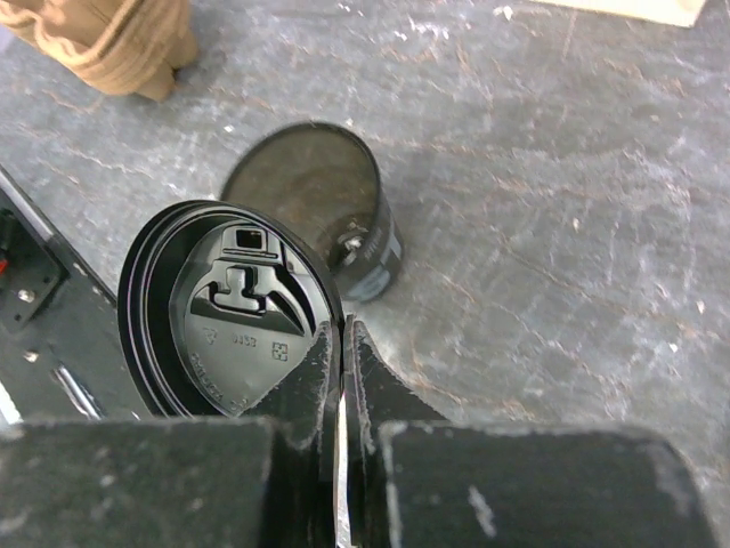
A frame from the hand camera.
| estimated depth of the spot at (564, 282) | 27 cm |
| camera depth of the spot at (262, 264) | 17 cm |
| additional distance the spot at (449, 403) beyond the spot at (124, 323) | 10 cm |
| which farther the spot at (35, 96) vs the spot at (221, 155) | the spot at (35, 96) |
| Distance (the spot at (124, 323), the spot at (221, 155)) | 24 cm |
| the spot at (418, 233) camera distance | 31 cm |
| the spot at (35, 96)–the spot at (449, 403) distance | 52 cm |
